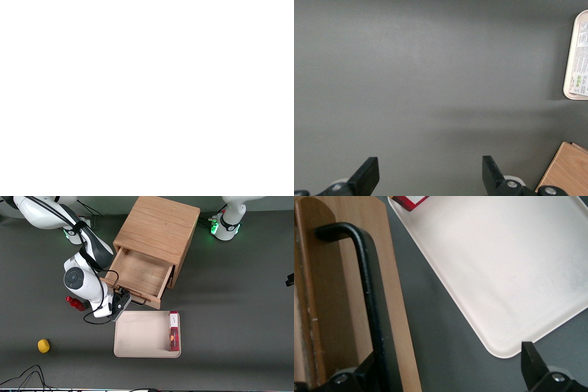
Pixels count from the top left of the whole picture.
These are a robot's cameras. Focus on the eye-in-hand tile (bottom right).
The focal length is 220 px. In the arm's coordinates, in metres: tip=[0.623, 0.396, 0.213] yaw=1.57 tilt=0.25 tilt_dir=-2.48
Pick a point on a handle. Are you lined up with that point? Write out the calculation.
Handle: pixel (370, 294)
Spot straight below the gripper: (484, 309)
Offset right in the picture ≈ -0.037 m
Offset up in the picture ≈ 0.039 m
Picture right, in the arm's axes = (cos(yaw), sin(yaw)) = (cos(1.57), sin(1.57)) = (0.001, 1.000)
Picture up, in the arm's axes = (-sin(yaw), cos(yaw)) = (-1.000, 0.001)
Move = offset right × picture right + offset up × picture up = -0.037 × (0.001, 1.000) + 0.039 × (-1.000, 0.001) = (-0.039, -0.037) m
New position = tip + move = (0.623, 0.396) + (-0.039, -0.037) = (0.584, 0.359) m
Length of the move = √((-0.039)² + (-0.037)²) = 0.054 m
Lined up (within 0.02 m)? 0.054 ≥ 0.02, so no
